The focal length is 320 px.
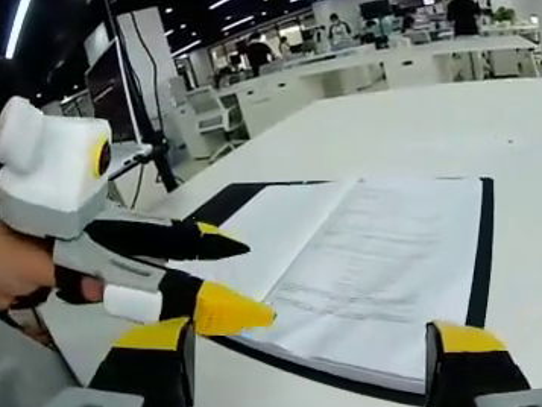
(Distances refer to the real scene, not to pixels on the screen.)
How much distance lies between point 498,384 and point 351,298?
8.33 inches

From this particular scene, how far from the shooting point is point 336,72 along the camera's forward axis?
319.9 centimetres

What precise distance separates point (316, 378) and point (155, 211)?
1.811 ft

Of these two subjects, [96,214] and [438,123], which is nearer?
[96,214]

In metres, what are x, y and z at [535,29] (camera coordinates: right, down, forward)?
(3.907, -2.607, 3.039)

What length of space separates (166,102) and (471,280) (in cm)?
420.8

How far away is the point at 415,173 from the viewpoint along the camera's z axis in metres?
0.442

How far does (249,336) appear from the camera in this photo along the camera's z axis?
262 mm

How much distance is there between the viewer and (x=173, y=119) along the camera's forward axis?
3.869 m

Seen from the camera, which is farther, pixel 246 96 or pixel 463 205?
pixel 246 96

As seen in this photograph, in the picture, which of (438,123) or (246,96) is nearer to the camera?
(438,123)

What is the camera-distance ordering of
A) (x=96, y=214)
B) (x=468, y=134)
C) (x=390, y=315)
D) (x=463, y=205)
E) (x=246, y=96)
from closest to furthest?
(x=96, y=214), (x=390, y=315), (x=463, y=205), (x=468, y=134), (x=246, y=96)

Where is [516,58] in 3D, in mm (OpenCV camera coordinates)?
(3563, -2119, 3314)

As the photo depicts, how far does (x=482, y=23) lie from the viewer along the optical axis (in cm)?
341.4

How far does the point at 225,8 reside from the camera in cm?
514.3

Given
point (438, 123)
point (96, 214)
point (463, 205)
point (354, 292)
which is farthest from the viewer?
point (438, 123)

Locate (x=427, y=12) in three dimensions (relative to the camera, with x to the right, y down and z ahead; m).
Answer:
(2.374, -2.972, 3.912)

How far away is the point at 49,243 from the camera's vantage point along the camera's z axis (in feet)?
0.525

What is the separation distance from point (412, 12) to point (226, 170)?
494.6 centimetres

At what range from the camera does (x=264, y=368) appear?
9.45 inches

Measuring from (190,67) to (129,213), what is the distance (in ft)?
18.812

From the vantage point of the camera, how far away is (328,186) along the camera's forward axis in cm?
48.6

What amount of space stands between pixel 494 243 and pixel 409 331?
0.140 meters
